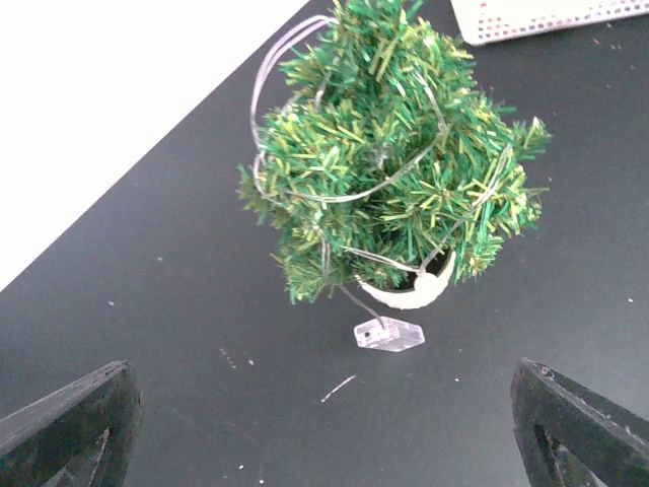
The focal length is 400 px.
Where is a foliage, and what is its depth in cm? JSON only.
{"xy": [375, 119], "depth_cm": 21.1}
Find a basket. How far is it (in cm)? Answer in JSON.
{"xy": [485, 20], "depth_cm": 49.6}
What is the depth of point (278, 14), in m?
0.67
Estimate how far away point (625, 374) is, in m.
0.34
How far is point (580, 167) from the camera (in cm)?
42.7
